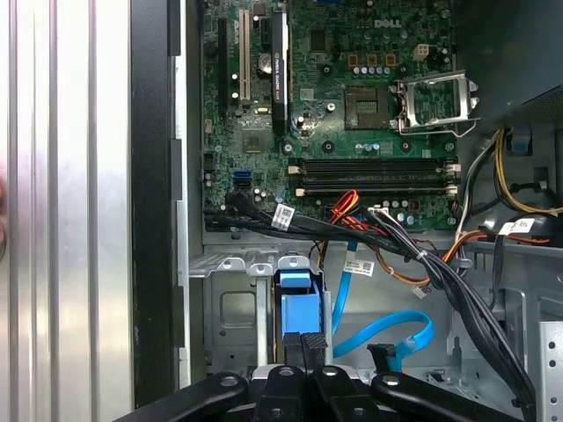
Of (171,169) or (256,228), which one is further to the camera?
(256,228)

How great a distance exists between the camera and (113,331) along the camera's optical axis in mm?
346

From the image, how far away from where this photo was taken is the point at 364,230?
279 mm

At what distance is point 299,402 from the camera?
0.093 metres

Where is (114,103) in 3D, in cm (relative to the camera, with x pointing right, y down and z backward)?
(-16.7, -11.3, -35.1)

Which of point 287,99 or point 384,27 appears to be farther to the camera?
point 384,27

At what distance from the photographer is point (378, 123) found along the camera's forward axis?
333 millimetres

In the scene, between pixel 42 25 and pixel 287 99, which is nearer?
pixel 287 99

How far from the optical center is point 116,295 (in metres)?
0.347

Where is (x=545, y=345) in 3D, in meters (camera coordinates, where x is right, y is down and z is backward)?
(0.146, 0.072, -0.190)

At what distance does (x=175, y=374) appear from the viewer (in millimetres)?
177

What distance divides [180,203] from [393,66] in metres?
0.263

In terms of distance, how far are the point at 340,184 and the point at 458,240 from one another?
0.118 m

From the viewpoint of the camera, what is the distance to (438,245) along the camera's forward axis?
340mm

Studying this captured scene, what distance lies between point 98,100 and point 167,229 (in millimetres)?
249

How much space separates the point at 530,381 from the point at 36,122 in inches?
18.42

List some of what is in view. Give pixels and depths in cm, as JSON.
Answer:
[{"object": "black plug", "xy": [382, 356], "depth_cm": 16.4}]

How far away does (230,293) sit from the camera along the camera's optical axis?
0.344 metres
